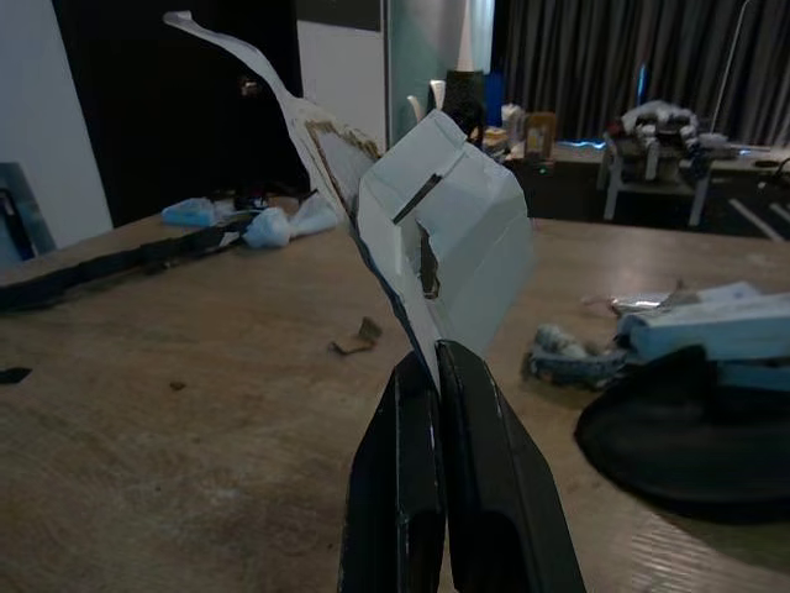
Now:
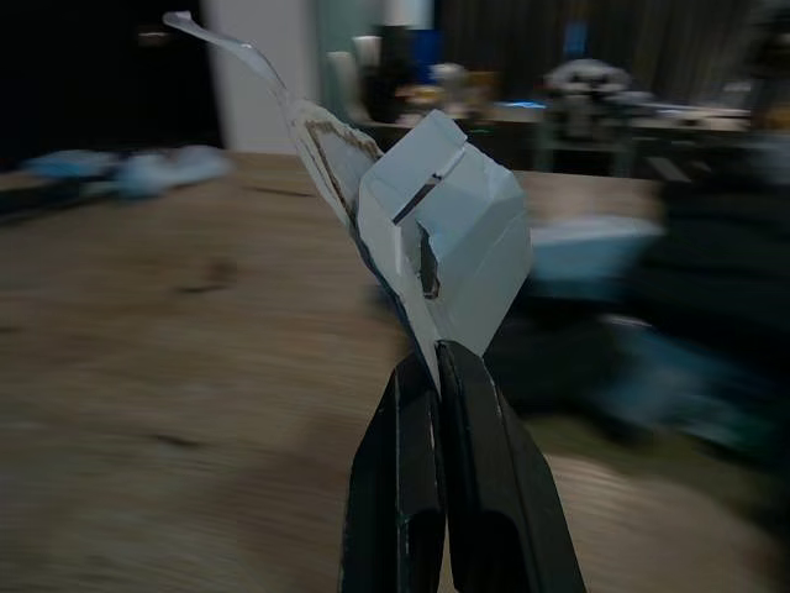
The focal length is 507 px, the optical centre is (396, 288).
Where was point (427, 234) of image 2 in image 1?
moved
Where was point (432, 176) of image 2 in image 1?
moved
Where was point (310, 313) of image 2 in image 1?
hidden
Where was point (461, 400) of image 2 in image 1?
on the gripper
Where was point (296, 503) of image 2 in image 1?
out of view
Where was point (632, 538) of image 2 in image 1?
out of view
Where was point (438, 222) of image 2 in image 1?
moved
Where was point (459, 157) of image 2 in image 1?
moved
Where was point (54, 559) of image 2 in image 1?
out of view
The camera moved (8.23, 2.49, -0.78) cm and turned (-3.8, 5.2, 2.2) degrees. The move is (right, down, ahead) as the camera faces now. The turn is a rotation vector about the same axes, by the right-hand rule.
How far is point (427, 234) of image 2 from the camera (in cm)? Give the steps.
Same point in image 1: it moved, so can't triangulate
Depth ≈ 14.3 cm
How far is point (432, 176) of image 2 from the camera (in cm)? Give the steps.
Same point in image 1: it moved, so can't triangulate
Depth ≈ 15.2 cm
